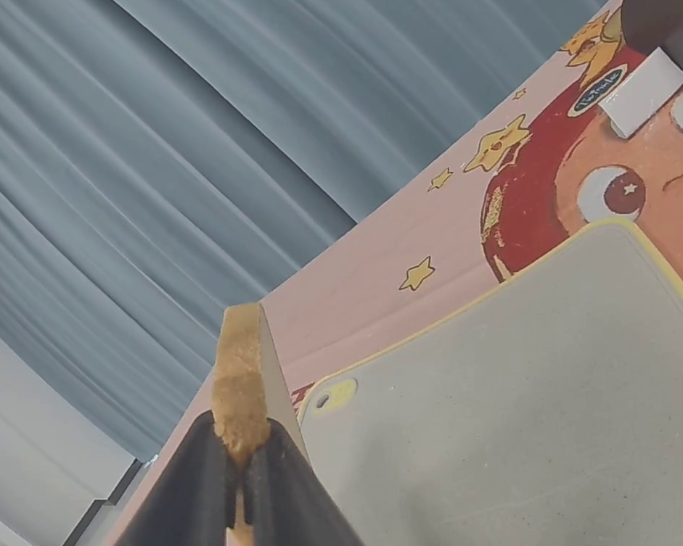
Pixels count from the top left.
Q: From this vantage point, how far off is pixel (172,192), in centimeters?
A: 118 centimeters
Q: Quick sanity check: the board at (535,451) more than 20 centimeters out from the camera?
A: no
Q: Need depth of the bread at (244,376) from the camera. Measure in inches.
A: 4 inches
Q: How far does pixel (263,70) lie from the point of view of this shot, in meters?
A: 0.91 meters
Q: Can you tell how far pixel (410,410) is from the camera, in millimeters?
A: 217 millimeters
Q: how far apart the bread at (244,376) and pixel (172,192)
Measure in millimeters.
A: 1255 millimeters
